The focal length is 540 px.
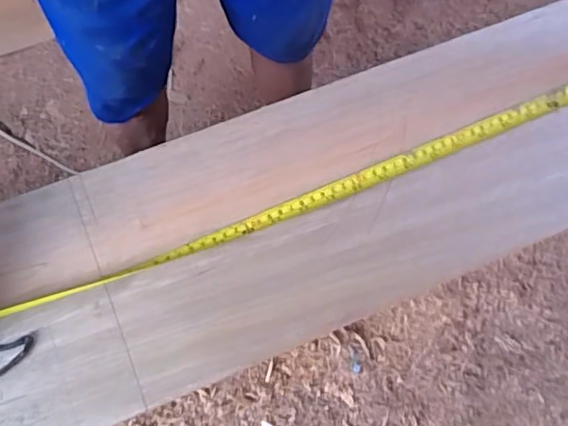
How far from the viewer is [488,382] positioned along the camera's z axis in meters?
0.603

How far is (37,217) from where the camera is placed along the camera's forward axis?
0.436 metres

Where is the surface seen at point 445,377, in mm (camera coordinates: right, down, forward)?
(172, 178, 602)

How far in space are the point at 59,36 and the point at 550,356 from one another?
67.5cm

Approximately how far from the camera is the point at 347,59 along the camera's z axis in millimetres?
1313

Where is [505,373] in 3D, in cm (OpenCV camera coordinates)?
(23.8, 17.5, 60.9)

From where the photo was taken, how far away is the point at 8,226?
1.415ft

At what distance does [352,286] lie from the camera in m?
0.444

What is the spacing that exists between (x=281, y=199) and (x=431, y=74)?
192 mm

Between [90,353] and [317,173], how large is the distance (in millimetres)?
237

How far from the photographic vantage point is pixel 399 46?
1.351 meters

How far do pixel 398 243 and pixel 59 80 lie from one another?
99.9cm

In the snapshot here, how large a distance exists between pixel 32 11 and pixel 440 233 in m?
1.056

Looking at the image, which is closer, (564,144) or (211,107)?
(564,144)

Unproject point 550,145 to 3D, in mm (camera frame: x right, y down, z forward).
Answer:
(234, -60, 501)

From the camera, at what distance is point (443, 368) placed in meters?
0.604

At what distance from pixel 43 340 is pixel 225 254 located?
0.511 ft

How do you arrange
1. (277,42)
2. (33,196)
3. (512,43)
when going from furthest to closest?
(277,42)
(512,43)
(33,196)

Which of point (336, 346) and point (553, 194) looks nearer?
point (553, 194)

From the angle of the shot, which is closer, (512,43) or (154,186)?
(154,186)

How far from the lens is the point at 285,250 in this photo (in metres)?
0.449

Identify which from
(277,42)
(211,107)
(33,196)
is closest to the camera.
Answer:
(33,196)

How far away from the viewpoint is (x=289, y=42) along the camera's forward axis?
0.784 m
